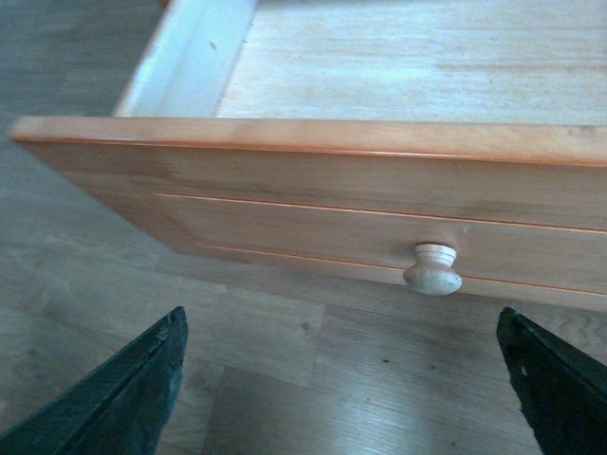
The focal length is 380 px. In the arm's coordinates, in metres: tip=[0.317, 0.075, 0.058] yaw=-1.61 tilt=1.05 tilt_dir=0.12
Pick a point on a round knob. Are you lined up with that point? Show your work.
Round knob: at (433, 268)
Where the gripper would land if it went straight down: (396, 414)
Error right in the image ≈ 0.034 m
Error up in the image ≈ 0.036 m
Image right, in the arm's axes = (cos(yaw), sin(yaw)) = (cos(-1.61), sin(-1.61)) = (-0.039, -0.999)
Image up, in the arm's axes = (-sin(yaw), cos(yaw)) = (0.999, -0.039)
Move = error right · image right + error up · image up = 0.034 · (-0.039, -0.999) + 0.036 · (0.999, -0.039) = (0.035, -0.035) m
Target = tip + move = (0.317, 0.075) + (0.035, -0.035) = (0.352, 0.040) m
Distance to move = √(0.035² + (-0.035)²) = 0.049 m
Lined up (within 0.02 m)? 0.049 ≥ 0.02, so no
